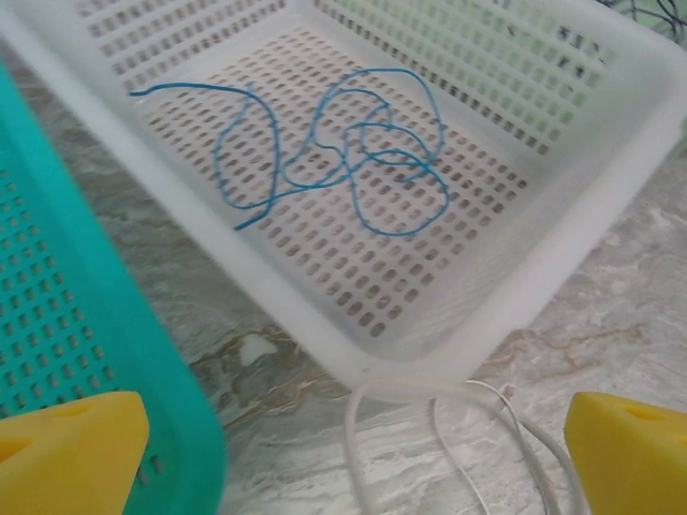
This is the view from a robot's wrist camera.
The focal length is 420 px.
Report the depth value at the table seen at (633, 311).
A) 11 inches B) 6 inches C) 4 inches D) 18 inches
Answer: A
What's the length of the vector from the white basket seen at (633, 118) to the point at (390, 396)?
A) 4 inches B) 8 inches
Answer: B
how far away is the white basket seen at (633, 118) from the camera in this shot
A) 9 inches B) 6 inches C) 14 inches
Answer: A
What's the camera depth reading for the point at (141, 304)?
A) 6 inches B) 3 inches
Answer: A
Check if the point at (555, 315) is closer to camera than the point at (390, 396).
A) No B) Yes
Answer: A
Guess how far the point at (231, 387) is from the lens.
A) 10 inches B) 16 inches
Answer: A
Checking: how far is the point at (289, 93) from my camera right now?
A) 14 inches B) 26 inches
Answer: A
